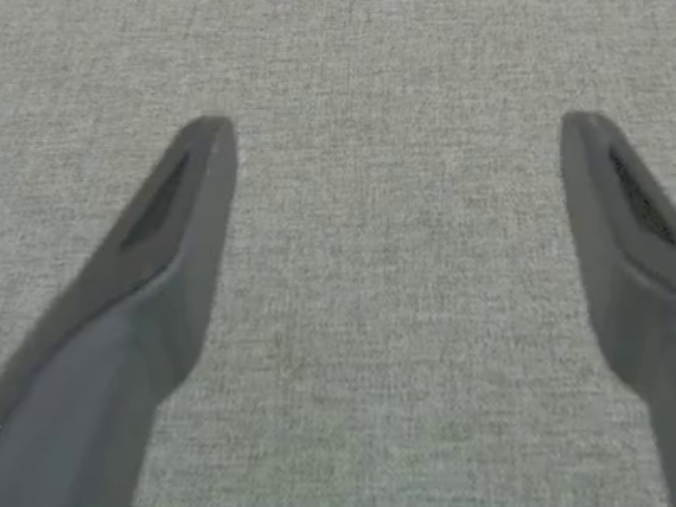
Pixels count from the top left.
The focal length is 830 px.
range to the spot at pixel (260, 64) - 8.7 inches.
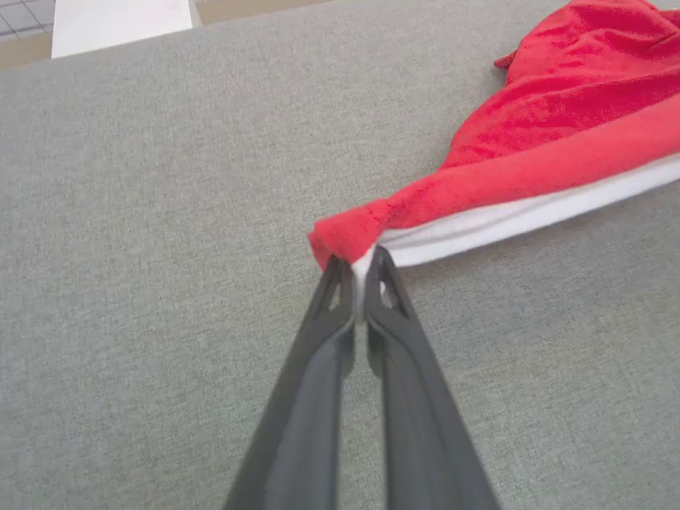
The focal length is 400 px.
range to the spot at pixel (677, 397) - 8.1 inches.
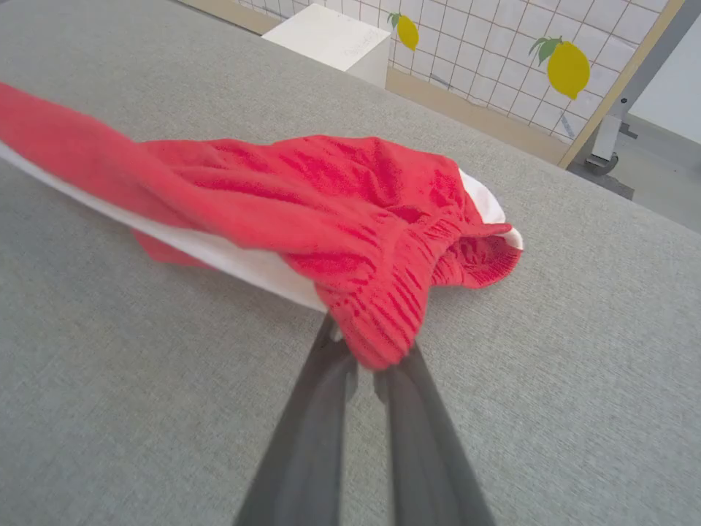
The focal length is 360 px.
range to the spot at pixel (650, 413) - 7.9 inches.
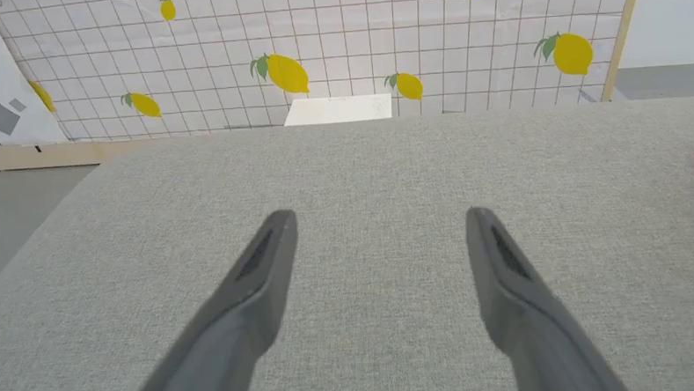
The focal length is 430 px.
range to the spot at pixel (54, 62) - 37.4 inches.
